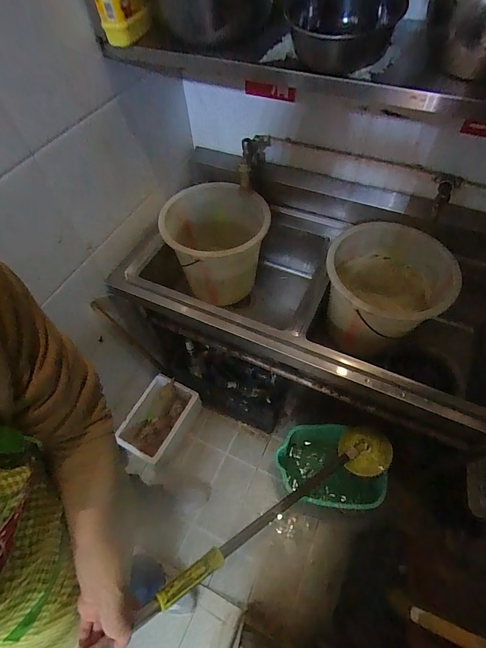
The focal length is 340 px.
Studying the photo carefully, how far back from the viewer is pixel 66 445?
0.42 meters

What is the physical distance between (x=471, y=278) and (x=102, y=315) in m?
1.11

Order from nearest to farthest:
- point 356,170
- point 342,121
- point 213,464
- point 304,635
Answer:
point 342,121
point 356,170
point 304,635
point 213,464

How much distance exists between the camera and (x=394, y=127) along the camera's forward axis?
2.912ft

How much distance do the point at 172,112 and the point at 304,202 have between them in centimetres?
50.7

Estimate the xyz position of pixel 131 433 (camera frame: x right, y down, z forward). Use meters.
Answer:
(-0.500, 0.496, 1.527)

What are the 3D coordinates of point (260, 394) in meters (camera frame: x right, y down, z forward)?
(0.073, 0.297, 1.420)

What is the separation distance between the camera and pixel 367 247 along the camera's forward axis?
1.05 metres

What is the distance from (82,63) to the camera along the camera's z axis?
27.58 inches

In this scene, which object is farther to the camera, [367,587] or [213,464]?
[213,464]

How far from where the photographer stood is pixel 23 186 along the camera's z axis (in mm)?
739

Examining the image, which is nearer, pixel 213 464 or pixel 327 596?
pixel 327 596

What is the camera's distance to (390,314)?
0.83 meters

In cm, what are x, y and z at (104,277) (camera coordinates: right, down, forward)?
(-41.8, -14.0, 102.1)

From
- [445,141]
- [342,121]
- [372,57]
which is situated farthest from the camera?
[342,121]

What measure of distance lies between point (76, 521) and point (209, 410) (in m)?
1.13

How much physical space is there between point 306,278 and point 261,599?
1.19m

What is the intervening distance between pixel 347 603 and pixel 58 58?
174.6 centimetres

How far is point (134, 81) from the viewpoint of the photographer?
0.85 metres

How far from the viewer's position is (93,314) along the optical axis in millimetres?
1030

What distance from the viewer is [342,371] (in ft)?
2.82

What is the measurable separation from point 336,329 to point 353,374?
0.26 meters

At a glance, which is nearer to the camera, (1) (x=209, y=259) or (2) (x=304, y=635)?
(1) (x=209, y=259)
